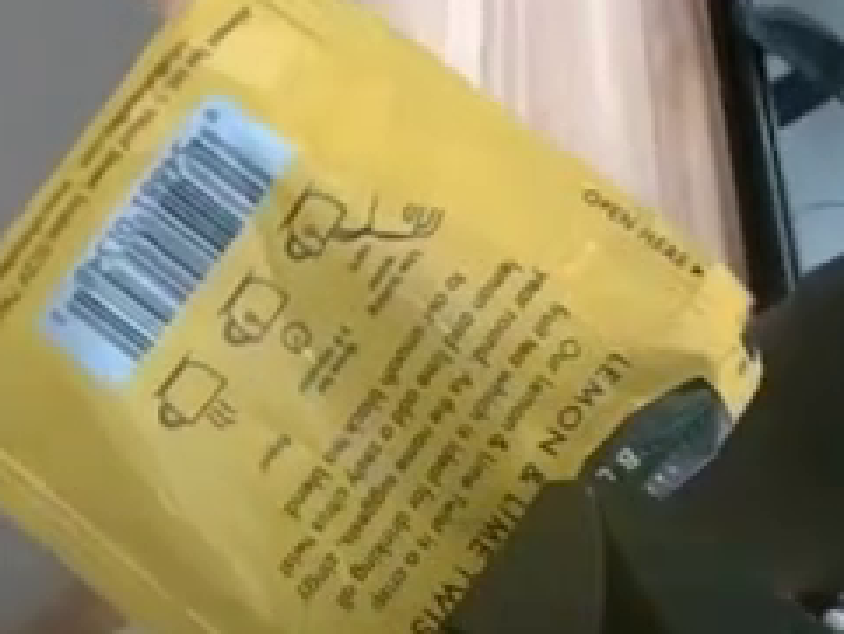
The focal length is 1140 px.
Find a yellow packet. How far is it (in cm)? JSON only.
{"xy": [309, 327], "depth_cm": 11.4}
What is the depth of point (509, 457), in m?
0.110
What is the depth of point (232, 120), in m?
0.118
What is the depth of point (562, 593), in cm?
8.0
